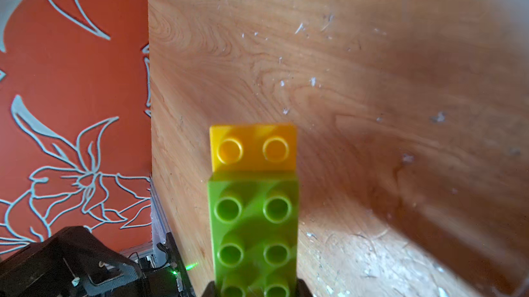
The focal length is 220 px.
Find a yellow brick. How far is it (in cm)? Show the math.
Position in the image: (253, 147)
Edges: (211, 148), (296, 147)
Span in the image = sqrt((296 - 211)**2 + (148 - 147)**2) = 85 px
True span ~ 3.0 cm
Distance from the camera = focal length * true span / span in the image = 220 * 3.0 / 85 = 7.8 cm
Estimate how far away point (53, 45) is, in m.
0.42
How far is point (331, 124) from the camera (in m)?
0.12
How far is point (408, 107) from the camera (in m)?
0.09
